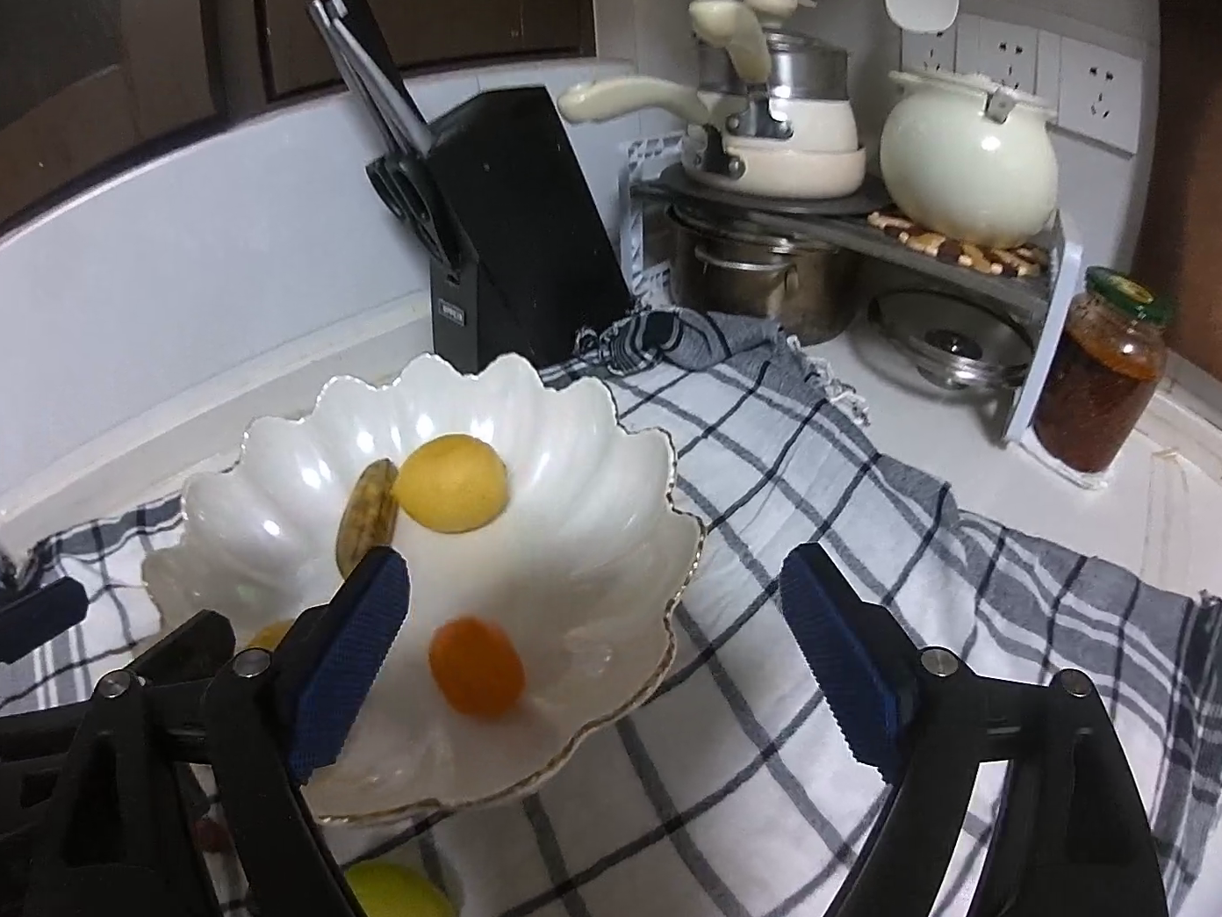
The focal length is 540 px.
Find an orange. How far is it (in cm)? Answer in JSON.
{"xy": [478, 667], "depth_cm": 20.6}
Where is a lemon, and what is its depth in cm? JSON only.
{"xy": [452, 484], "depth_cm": 29.3}
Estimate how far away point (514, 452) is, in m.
0.33
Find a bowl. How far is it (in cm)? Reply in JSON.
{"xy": [639, 500], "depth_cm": 27.1}
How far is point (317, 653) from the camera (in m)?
0.07
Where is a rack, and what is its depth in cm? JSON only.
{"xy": [959, 272], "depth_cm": 30.5}
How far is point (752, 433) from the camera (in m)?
0.37
